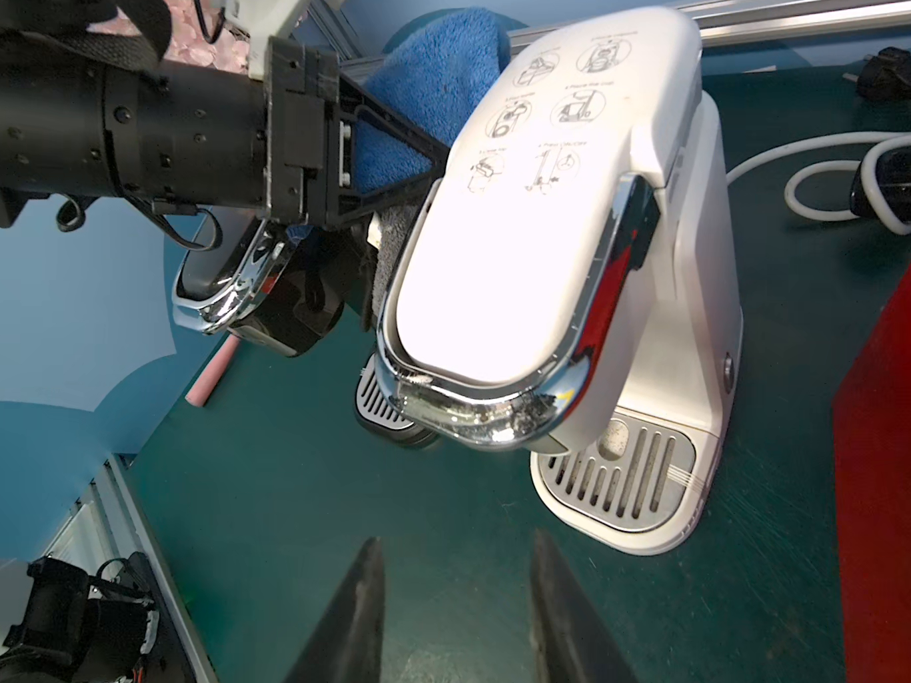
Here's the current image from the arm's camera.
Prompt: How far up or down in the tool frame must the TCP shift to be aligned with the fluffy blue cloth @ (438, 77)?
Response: 4 inches up.

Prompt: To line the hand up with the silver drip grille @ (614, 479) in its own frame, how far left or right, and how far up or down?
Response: 5 inches to the right, then 6 inches down.

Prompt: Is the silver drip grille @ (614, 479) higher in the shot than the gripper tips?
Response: Yes.

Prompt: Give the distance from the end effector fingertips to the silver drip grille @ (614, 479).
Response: 10 inches.

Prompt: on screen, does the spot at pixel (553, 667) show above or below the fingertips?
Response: Below.

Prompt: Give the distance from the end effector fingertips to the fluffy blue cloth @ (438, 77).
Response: 9 inches.

